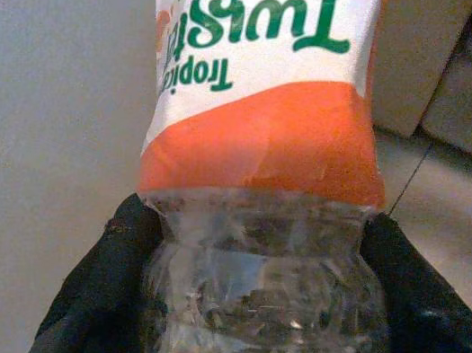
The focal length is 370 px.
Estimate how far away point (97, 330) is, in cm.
6.0
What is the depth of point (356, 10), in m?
0.065
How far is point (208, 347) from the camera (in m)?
0.064
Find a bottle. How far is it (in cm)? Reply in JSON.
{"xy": [261, 180], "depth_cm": 6.2}
